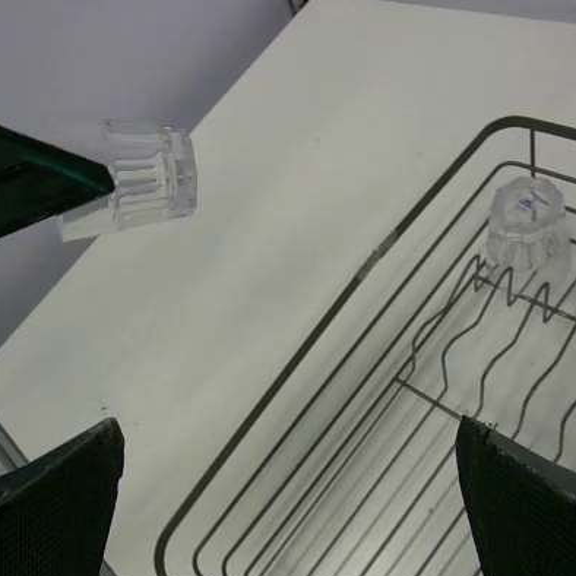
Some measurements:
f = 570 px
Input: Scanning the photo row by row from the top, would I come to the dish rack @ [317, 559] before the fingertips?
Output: Nope.
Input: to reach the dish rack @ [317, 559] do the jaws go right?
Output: Yep.
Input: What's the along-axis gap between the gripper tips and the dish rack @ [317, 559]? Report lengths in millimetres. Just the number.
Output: 80
